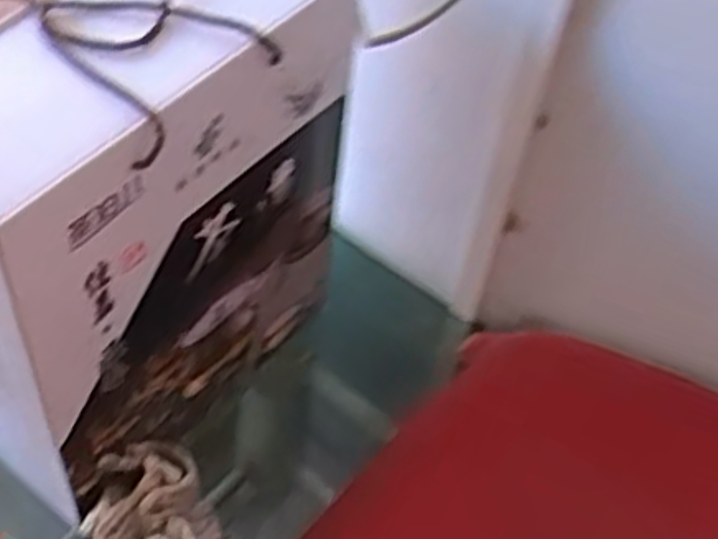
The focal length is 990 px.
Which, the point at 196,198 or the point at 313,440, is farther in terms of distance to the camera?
the point at 313,440

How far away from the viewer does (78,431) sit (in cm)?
67.1

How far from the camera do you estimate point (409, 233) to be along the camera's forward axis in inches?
36.84

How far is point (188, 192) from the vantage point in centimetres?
61.2

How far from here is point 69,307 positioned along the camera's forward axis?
57.5cm

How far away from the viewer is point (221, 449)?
1.196m

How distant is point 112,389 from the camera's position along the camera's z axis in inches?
26.46

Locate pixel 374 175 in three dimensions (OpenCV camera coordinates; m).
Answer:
(0.013, -0.087, 0.920)

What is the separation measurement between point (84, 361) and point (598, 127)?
1.314ft

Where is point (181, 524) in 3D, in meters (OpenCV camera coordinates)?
(-0.124, 0.177, 0.694)

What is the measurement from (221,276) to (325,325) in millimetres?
310

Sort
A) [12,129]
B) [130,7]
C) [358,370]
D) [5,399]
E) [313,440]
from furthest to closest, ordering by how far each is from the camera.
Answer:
1. [313,440]
2. [358,370]
3. [5,399]
4. [130,7]
5. [12,129]

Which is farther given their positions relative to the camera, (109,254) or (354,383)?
(354,383)

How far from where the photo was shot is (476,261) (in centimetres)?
89.0

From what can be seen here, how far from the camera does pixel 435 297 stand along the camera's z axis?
951 mm

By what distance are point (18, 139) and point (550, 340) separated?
496 mm

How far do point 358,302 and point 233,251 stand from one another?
0.998 feet

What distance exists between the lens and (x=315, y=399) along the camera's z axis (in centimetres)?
104.3

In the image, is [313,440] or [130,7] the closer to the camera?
[130,7]

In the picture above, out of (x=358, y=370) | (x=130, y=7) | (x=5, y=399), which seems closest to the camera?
(x=130, y=7)

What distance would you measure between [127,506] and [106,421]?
0.063 metres

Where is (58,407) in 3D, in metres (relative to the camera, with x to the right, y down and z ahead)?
(-0.195, 0.090, 0.631)

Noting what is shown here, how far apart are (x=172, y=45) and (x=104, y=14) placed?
52 millimetres
